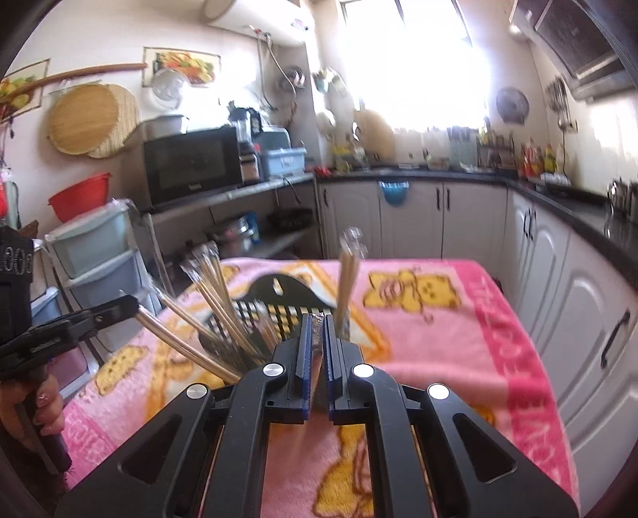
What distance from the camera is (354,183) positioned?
1.52 m

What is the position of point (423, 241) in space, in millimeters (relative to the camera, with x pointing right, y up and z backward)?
(677, 130, -1450)

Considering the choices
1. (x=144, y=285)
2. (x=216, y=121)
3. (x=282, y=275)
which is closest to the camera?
(x=282, y=275)

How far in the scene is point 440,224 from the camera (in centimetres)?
134.7

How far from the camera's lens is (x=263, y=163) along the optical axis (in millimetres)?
1269

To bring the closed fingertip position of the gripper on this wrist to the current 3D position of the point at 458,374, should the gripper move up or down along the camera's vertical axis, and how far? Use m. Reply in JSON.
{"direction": "down", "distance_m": 0.115}

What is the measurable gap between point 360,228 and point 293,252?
497 millimetres

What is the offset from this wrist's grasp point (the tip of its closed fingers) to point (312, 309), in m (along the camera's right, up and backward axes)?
(-0.006, -0.020, -0.160)

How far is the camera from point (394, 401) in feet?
0.20

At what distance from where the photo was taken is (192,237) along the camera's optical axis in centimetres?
125.4

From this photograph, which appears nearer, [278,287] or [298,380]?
[298,380]

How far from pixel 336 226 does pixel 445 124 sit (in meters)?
1.23

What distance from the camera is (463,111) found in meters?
1.43

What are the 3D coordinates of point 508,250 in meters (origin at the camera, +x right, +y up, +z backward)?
(1.081, 0.064, -1.067)

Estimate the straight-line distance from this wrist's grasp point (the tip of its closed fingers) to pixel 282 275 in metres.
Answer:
0.17

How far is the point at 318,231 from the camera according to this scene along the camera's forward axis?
1.76 m

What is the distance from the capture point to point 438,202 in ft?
4.27

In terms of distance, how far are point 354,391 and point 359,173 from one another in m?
1.64

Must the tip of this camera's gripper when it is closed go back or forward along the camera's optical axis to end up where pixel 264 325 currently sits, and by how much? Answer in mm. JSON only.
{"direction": "forward", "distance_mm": 132}

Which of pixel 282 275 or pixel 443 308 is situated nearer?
pixel 282 275

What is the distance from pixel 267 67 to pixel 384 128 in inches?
42.25

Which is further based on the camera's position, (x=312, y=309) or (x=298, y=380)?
(x=312, y=309)

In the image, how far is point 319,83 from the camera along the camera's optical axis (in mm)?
1638

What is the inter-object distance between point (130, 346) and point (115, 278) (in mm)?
386

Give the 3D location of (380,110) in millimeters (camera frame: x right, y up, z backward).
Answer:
(538, 1285, -1739)

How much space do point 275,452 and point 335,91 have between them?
2337 mm

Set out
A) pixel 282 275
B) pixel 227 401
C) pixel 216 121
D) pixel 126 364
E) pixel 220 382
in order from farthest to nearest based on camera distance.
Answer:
pixel 216 121, pixel 126 364, pixel 220 382, pixel 282 275, pixel 227 401
